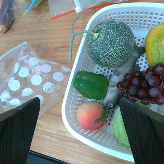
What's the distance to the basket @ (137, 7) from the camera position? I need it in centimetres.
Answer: That's 32.5 centimetres.
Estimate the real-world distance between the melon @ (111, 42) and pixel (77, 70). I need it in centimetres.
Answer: The distance is about 11.3 centimetres.
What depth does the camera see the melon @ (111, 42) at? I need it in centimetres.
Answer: Somewhere near 28.8 centimetres.
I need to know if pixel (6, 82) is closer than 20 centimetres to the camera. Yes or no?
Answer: No
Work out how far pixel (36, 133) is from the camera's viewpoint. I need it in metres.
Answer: Estimated at 0.439 metres.
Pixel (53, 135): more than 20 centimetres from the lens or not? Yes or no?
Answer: Yes
